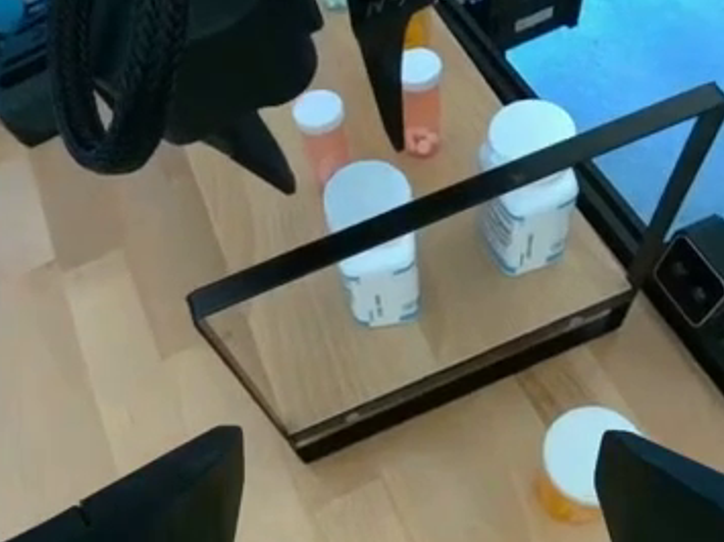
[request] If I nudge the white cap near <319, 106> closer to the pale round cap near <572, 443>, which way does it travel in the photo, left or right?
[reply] Right
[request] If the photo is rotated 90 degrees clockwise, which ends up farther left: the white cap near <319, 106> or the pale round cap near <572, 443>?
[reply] The pale round cap
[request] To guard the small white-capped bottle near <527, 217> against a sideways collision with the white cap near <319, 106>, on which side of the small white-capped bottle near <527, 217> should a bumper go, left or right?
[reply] Left
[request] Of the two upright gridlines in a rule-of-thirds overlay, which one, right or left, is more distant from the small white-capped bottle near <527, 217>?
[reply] Left
